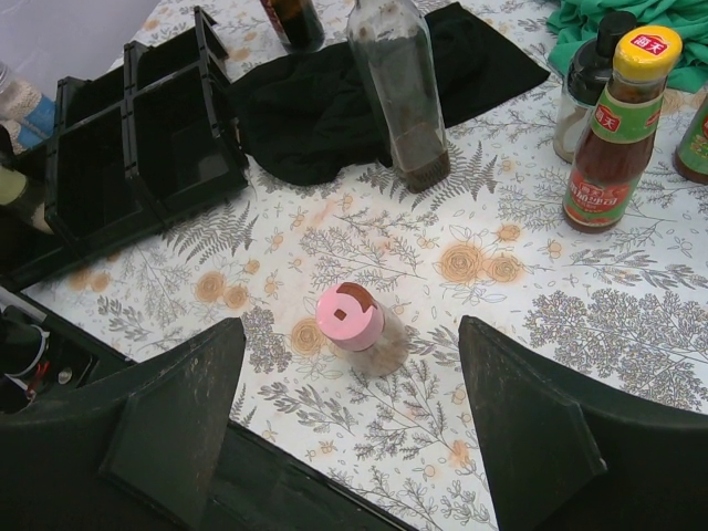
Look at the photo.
What depth would a depth sensor at the camera report for point (520, 54)? Use a full sentence.
=> Point (520, 54) appears at a camera distance of 0.511 m.
What depth would a depth sensor at the camera report for point (71, 249)? Use a full sentence.
=> Point (71, 249) appears at a camera distance of 0.551 m.
What depth would a depth sensor at the camera report for point (81, 472)? Use a full sentence.
=> Point (81, 472) appears at a camera distance of 0.062 m.
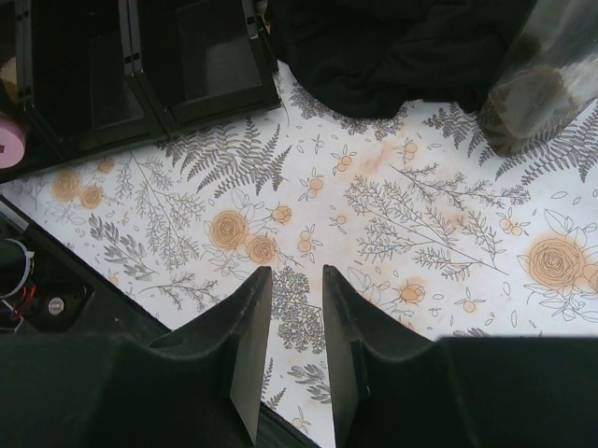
What depth would a depth sensor at the camera report for point (149, 26)? Use a full sentence.
=> Point (149, 26) appears at a camera distance of 0.354 m.
What depth would a depth sensor at the camera report for point (384, 59)? Use a full sentence.
=> Point (384, 59) appears at a camera distance of 0.311 m.
What depth would a depth sensor at the camera report for point (515, 304)? Use a full sentence.
=> Point (515, 304) appears at a camera distance of 0.296 m.
